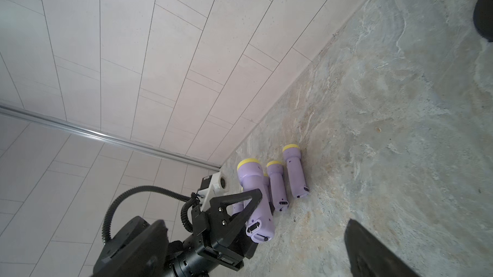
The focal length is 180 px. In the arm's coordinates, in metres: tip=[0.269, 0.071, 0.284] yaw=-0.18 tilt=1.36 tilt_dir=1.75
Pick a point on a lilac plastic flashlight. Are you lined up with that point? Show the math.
Lilac plastic flashlight: pixel (291, 150)
Going straight down, the gripper lands at: (466, 263)
Gap right in the image ≈ -0.211 m
Gap up in the image ≈ 0.236 m
Image right, in the arm's axes = (cos(yaw), sin(yaw)) = (cos(-0.18), sin(-0.18)) = (0.984, -0.179)
Image up, in the arm's axes = (-sin(yaw), cos(yaw)) = (0.179, 0.984)
Move = gap right × image right + gap up × image up = -0.211 × (0.984, -0.179) + 0.236 × (0.179, 0.984) = (-0.165, 0.270) m
Goal = tip + move = (0.269, 0.071) + (-0.165, 0.270) = (0.104, 0.341) m
Distance to move = √((-0.165)² + 0.270²) = 0.316 m
Lined up (within 0.02 m)? 0.316 ≥ 0.02, so no
